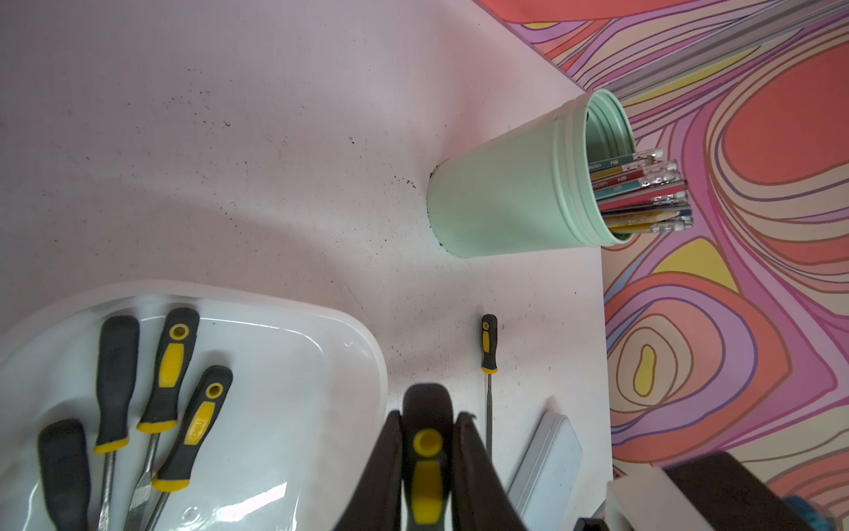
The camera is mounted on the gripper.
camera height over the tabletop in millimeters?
233 millimeters
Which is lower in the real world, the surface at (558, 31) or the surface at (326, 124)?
The surface at (326, 124)
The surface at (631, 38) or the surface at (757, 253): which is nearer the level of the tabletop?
The surface at (631, 38)
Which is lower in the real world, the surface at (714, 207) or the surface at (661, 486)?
The surface at (714, 207)
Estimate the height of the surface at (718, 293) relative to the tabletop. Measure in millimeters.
151 millimeters
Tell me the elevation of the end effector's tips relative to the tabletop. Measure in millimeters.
155 millimeters
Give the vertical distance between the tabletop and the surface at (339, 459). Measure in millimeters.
27 millimeters
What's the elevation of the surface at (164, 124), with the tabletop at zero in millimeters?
0 millimeters
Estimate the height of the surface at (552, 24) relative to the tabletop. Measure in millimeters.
24 millimeters
